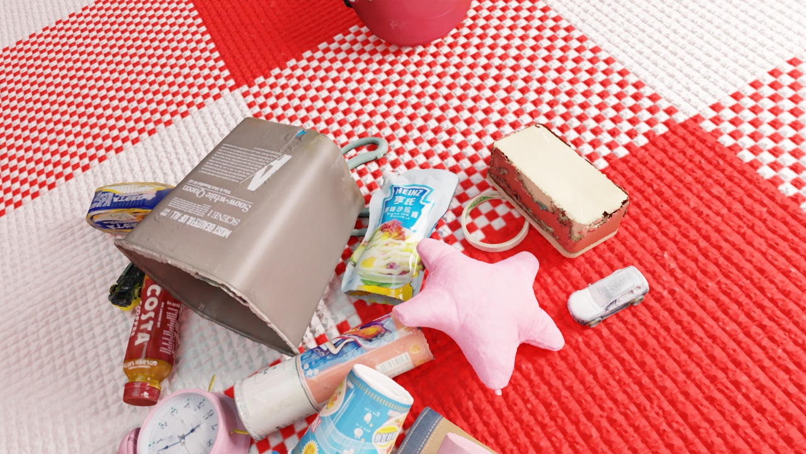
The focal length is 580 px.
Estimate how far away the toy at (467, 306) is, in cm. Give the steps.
Edge pixels: (417, 244), (561, 349)
True size across the view ≈ 19.2 cm
Size in pixels = √((561 - 417)² + (349 - 244)²) = 178 px
Distance from the camera = focal length · true size / size in pixels = 580 · 19.2 / 178 = 62.6 cm
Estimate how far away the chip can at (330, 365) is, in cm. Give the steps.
Edge pixels: (239, 415), (420, 331)
True size across the view ≈ 22.4 cm
Size in pixels = √((420 - 239)² + (415 - 331)²) = 200 px
Distance from the camera = focal length · true size / size in pixels = 580 · 22.4 / 200 = 65.0 cm
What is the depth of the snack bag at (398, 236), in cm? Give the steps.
Edge pixels: (422, 169), (375, 302)
True size across the view ≈ 17.8 cm
Size in pixels = √((422 - 375)² + (302 - 169)²) = 141 px
Distance from the camera = focal length · true size / size in pixels = 580 · 17.8 / 141 = 73.2 cm
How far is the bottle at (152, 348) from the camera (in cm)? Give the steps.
Edge pixels: (162, 287), (135, 405)
True size across the view ≈ 15.4 cm
Size in pixels = √((162 - 135)² + (405 - 287)²) = 121 px
Distance from the camera = focal length · true size / size in pixels = 580 · 15.4 / 121 = 73.8 cm
